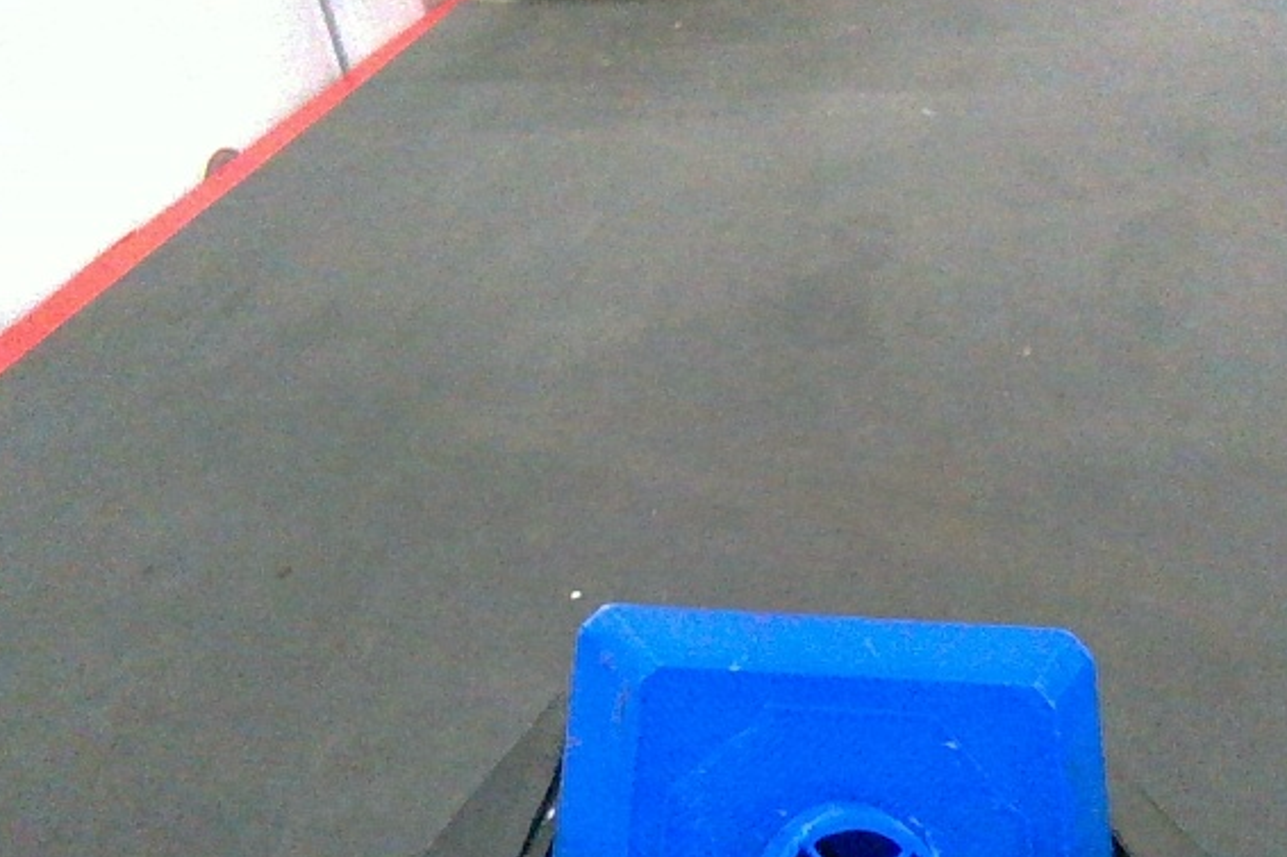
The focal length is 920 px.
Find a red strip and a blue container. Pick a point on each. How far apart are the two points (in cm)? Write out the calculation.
Red strip: pixel (92, 280), depth ≈ 71.8 cm
Blue container: pixel (826, 814), depth ≈ 6.9 cm
Gap in the image plane ≈ 54.8 cm
Depth gap = 71.8 - 6.9 = 64.9 cm
Distance = sqrt(gap in the image plane^2 + depth gap^2) = sqrt(54.8^2 + 64.9^2) = 84.9 cm
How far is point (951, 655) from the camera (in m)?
0.07
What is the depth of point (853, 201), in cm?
71.6
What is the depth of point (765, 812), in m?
0.07
